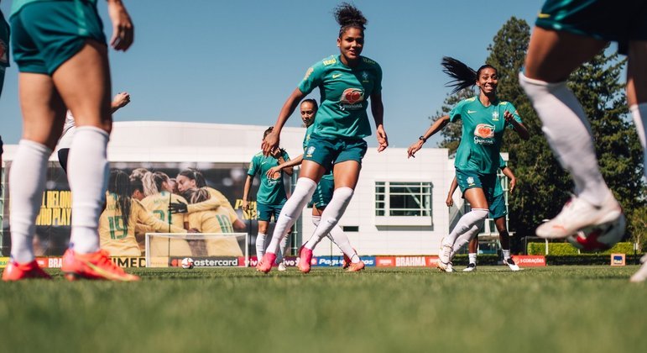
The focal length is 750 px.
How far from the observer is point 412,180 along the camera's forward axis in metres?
59.5

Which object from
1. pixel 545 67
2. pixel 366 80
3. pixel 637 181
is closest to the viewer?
pixel 545 67

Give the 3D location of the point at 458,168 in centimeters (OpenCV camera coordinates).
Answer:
(198, -12, 1102)

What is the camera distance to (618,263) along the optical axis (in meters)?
39.2

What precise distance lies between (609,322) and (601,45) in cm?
231

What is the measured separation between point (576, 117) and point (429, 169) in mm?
55801

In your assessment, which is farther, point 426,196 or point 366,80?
point 426,196

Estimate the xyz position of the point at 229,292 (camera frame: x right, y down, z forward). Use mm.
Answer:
(-459, 567, 3678)

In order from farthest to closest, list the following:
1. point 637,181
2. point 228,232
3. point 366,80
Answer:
point 637,181, point 228,232, point 366,80

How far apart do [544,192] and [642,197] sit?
8573mm

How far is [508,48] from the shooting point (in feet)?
247

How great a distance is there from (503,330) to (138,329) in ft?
3.62

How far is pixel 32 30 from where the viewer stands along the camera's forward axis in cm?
457

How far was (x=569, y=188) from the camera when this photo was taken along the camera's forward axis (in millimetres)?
68438

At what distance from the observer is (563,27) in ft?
13.4

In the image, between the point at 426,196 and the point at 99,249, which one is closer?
the point at 99,249

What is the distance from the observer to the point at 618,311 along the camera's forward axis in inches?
107

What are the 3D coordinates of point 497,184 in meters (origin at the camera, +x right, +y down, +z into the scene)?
(2.79, 0.13, 12.09)

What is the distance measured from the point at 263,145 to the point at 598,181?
4.00 metres

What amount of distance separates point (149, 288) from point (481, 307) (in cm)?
176

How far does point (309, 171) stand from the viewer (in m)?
8.00

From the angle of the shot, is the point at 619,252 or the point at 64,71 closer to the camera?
the point at 64,71

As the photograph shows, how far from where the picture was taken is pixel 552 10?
13.4 feet
